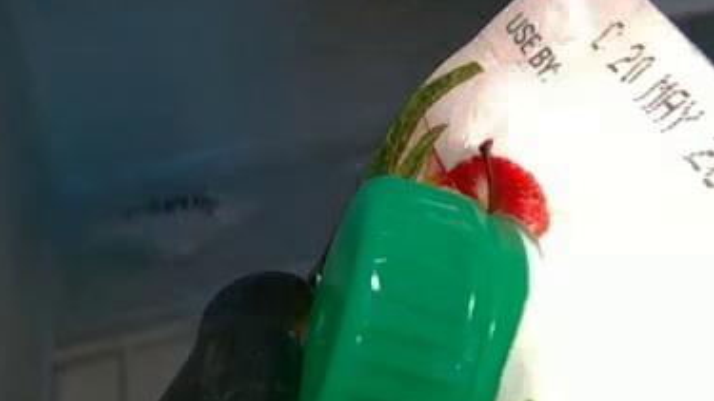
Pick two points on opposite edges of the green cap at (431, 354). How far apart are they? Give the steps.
Real size ≈ 1.7 cm
Edges: (311, 321), (500, 374)
Size in pixels = √((500 − 311)² + (374 − 321)²) = 196 px
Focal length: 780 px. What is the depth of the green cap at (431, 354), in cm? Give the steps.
Depth = focal length × real size ÷ size in pixels = 780 × 1.7 ÷ 196 = 6.8 cm
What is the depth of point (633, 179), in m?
0.066
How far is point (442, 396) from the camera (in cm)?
6.0
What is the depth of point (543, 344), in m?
0.064
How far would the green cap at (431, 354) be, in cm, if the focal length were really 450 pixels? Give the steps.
Depth = focal length × real size ÷ size in pixels = 450 × 1.7 ÷ 196 = 3.9 cm
